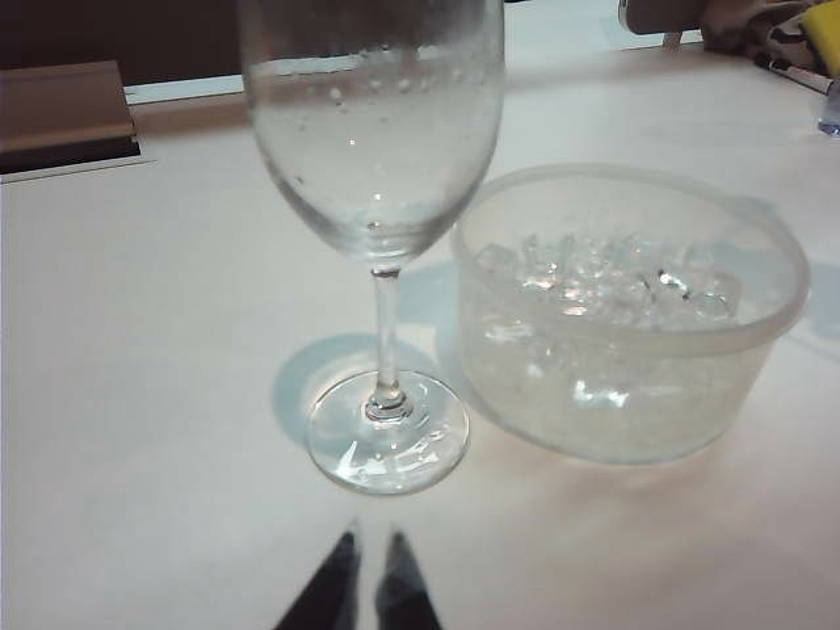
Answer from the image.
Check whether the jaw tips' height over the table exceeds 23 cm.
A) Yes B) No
B) No

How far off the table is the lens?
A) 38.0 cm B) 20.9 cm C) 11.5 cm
B) 20.9 cm

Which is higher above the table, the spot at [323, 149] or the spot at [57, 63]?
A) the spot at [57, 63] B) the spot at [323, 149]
B) the spot at [323, 149]

